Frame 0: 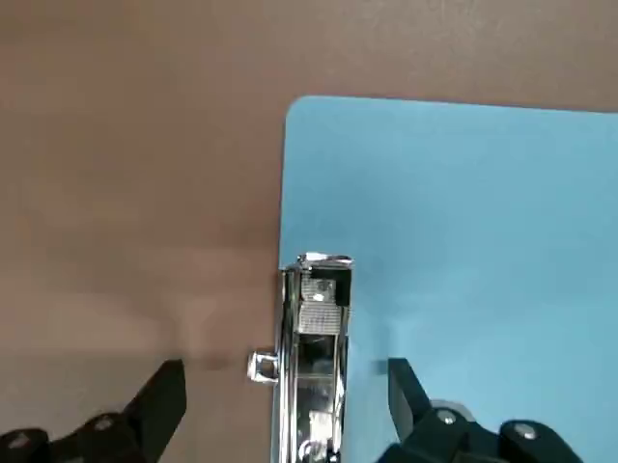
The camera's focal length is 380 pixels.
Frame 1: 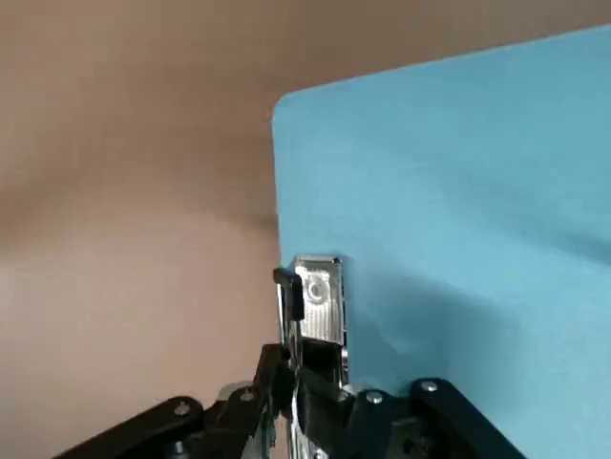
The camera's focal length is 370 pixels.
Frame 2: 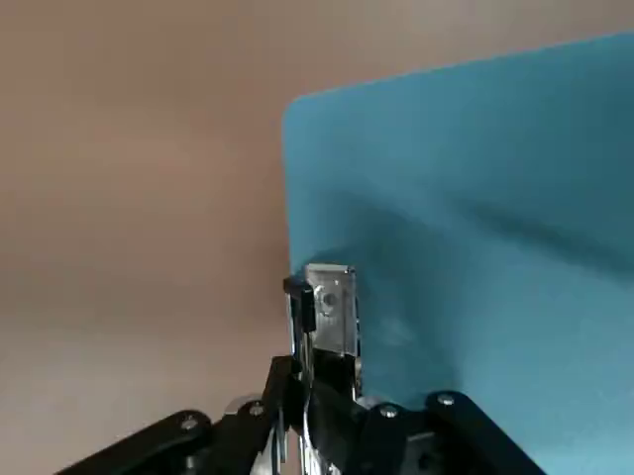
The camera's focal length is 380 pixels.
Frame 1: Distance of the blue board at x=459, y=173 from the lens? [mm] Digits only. 116
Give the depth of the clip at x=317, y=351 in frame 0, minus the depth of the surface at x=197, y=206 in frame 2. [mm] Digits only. -114
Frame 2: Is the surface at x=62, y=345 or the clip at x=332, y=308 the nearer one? clip at x=332, y=308
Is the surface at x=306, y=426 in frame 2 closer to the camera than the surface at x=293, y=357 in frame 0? Yep
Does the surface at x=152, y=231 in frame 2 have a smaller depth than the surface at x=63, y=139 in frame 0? Nope
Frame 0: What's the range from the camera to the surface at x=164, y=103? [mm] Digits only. 144
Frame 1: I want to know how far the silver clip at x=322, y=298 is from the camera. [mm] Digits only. 133
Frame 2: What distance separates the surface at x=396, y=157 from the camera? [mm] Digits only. 143
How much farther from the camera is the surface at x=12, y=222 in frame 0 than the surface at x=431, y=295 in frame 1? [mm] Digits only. 26
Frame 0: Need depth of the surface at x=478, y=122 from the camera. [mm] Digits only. 147
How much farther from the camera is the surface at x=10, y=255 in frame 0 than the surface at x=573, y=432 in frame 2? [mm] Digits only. 21
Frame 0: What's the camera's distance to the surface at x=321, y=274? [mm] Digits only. 144
